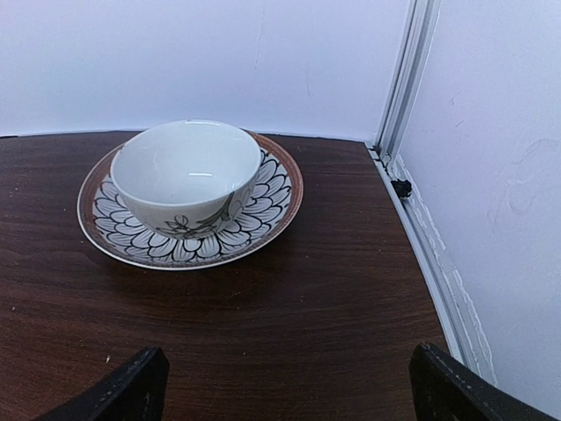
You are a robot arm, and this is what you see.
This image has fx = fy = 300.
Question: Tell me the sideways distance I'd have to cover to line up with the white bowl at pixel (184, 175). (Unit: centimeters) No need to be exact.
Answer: 9 centimeters left

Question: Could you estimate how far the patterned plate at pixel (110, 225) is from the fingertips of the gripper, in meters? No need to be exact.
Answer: roughly 0.20 meters

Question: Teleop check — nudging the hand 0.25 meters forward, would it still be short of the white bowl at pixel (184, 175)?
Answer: no

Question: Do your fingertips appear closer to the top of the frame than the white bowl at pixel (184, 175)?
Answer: no

